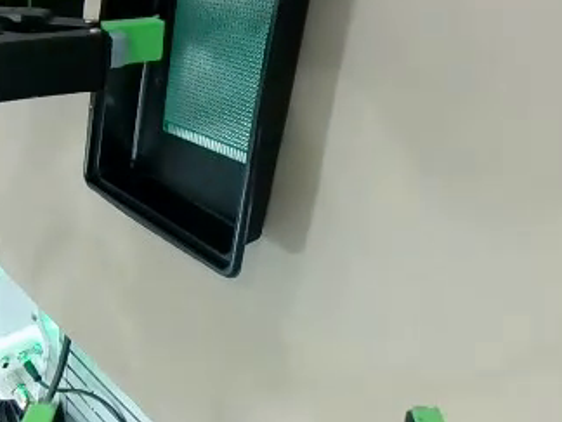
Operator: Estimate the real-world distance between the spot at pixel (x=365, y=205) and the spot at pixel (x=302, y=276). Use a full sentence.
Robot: Measured point to point, the spot at pixel (x=365, y=205) and the spot at pixel (x=302, y=276) are 54 millimeters apart.
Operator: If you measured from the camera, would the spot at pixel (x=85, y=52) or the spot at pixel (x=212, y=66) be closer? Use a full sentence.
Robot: For the spot at pixel (x=85, y=52) versus the spot at pixel (x=212, y=66), closer to the camera is the spot at pixel (x=85, y=52).
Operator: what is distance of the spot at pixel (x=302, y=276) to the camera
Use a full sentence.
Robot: From where the picture was taken, the spot at pixel (x=302, y=276) is about 307 millimeters away.
